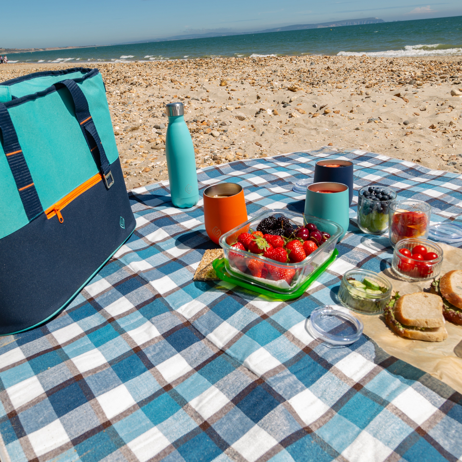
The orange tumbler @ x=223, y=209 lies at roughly 0.910 m from the camera.
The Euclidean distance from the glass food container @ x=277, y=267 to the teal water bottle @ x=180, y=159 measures 0.452 m.
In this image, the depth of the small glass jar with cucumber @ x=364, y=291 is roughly 0.755 m.
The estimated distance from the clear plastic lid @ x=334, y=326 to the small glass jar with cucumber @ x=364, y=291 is 0.075 m.
